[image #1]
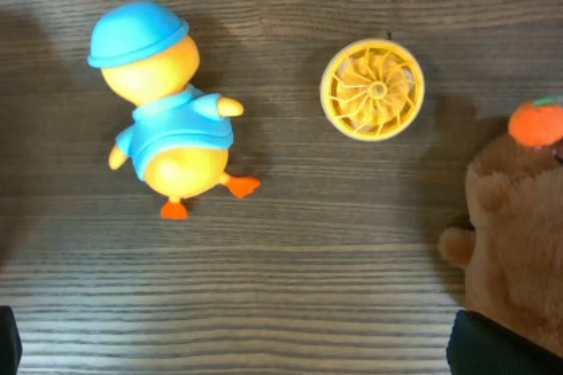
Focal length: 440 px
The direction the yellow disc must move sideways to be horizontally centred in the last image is left.
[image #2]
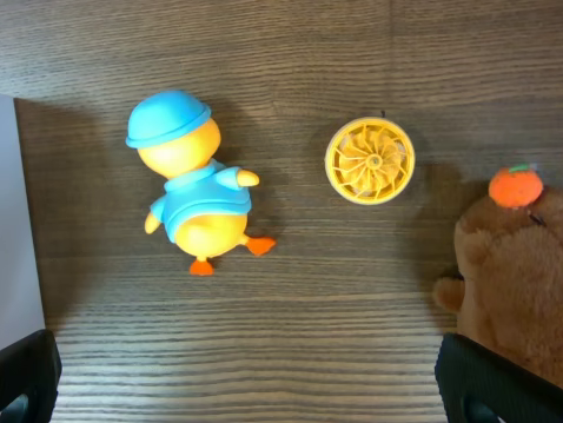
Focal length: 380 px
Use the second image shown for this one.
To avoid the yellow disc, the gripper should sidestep left.
